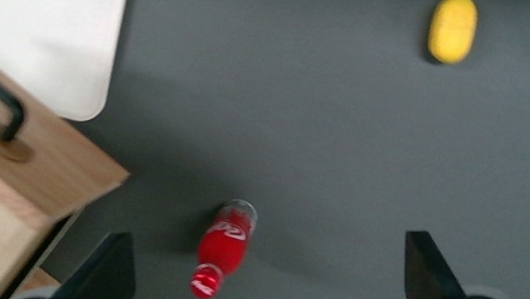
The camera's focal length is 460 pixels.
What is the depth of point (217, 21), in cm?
61.9
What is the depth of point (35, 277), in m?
0.638
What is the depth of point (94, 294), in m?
0.114
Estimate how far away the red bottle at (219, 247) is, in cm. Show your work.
Physical size ≈ 5.2 cm
Endpoints: (203, 240), (243, 259)
Size in the image = √((243 - 203)² + (259 - 240)²) = 44 px
Depth = focal length · physical size / size in the image = 460 · 5.2 / 44 = 54.4 cm
